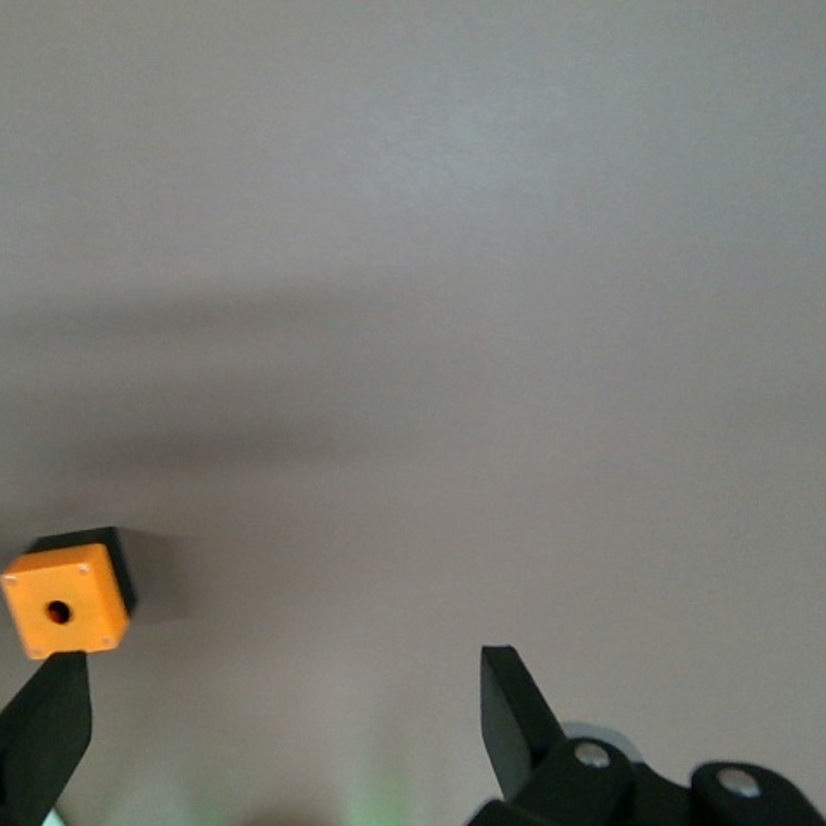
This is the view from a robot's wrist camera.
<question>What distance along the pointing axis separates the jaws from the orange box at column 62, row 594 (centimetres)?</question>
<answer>Approx. 33.1 cm.</answer>
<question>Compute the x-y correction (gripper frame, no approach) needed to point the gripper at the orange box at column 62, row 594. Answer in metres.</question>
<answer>The gripper should go 0.189 m to the left and 0.115 m down.</answer>
